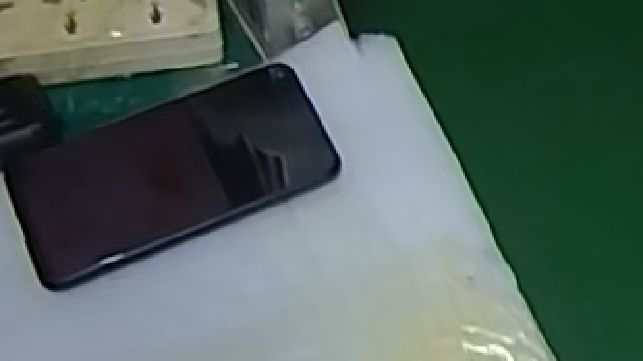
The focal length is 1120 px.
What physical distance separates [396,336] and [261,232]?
3.35 inches

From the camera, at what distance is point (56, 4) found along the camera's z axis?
61.3 cm

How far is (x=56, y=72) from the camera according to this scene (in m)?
0.609

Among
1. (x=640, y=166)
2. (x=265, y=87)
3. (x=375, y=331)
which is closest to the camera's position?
(x=375, y=331)

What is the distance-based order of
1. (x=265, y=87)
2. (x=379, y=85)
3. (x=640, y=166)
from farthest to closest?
(x=640, y=166)
(x=265, y=87)
(x=379, y=85)

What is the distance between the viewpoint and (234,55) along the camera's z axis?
0.622 meters

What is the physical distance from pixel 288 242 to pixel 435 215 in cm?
7.4

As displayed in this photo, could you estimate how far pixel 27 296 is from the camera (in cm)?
54.2

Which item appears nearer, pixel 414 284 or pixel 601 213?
pixel 414 284

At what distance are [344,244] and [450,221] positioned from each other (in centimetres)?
5.4

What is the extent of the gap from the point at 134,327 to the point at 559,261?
345mm

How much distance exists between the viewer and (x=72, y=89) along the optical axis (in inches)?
24.67

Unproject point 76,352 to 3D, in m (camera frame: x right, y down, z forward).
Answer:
(-0.115, 0.080, 0.529)

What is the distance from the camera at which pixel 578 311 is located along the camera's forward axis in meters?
0.774

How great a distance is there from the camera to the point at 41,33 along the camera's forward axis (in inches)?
24.02

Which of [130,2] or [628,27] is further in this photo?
[628,27]

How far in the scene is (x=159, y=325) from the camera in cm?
53.3

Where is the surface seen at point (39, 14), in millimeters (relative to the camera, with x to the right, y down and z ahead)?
(-154, -91, 614)

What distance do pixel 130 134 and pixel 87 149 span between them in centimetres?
2.3

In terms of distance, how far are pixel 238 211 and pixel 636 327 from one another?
34.6 centimetres

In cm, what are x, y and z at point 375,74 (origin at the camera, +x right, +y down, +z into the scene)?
(2.9, -5.6, 59.2)

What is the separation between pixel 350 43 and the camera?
600 millimetres

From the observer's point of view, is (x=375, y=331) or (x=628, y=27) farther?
(x=628, y=27)
